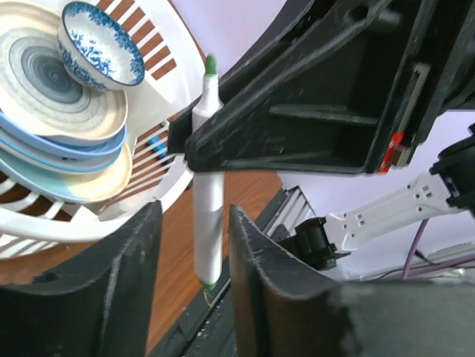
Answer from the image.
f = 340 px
Where, left or right, would the blue-patterned small bowl @ (101, 57) be in a top-bottom flipped copy of the picture? Answer: Left.
In a per-half count of items, which half's total, right or left, does the blue-patterned small bowl @ (101, 57) add to? Answer: Left.
